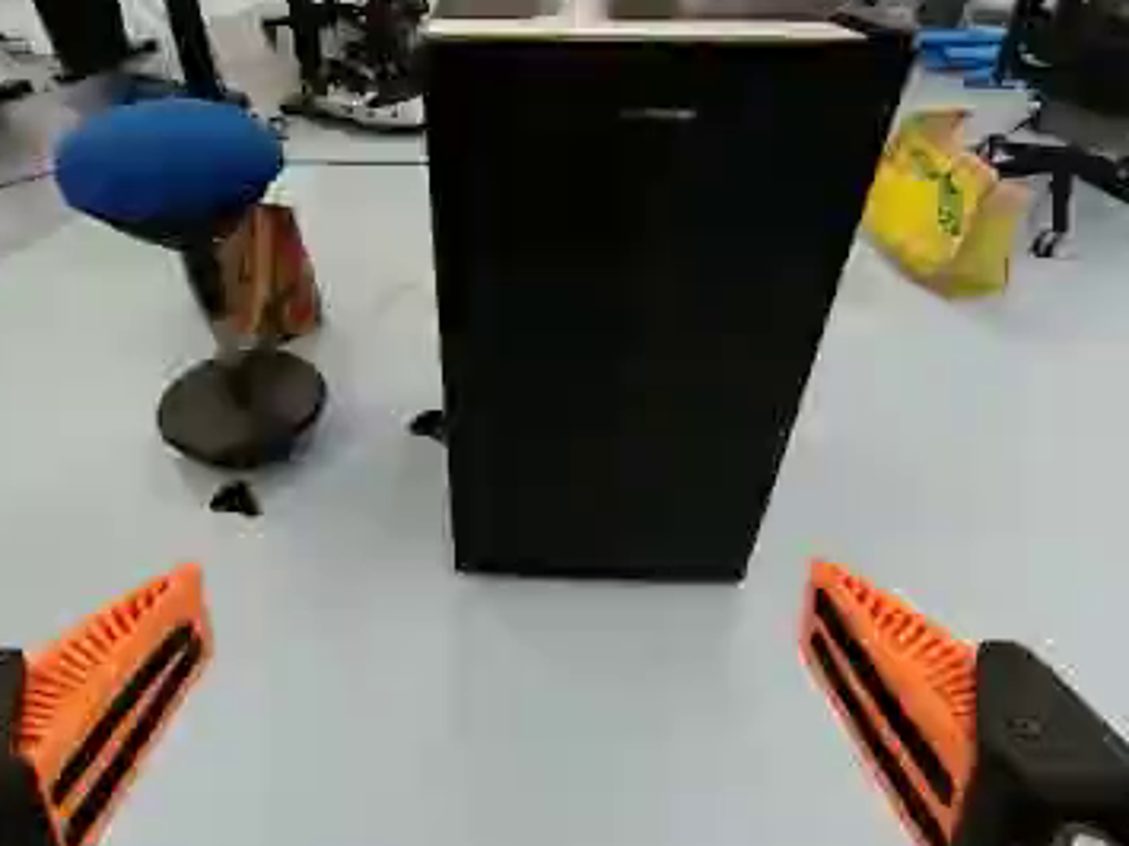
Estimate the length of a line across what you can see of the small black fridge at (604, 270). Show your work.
True span: about 44.0 cm
Edge pixels: (434, 270), (841, 270)
Span in pixels = 841 - 434 = 407 px
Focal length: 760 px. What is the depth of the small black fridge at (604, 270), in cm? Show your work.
Distance from the camera = focal length * true span / span in pixels = 760 * 44.0 / 407 = 82.2 cm
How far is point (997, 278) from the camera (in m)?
1.795
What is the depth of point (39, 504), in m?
1.308
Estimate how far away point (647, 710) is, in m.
1.013
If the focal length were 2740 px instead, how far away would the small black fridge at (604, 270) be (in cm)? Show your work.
Distance from the camera = focal length * true span / span in pixels = 2740 * 44.0 / 407 = 296.2 cm
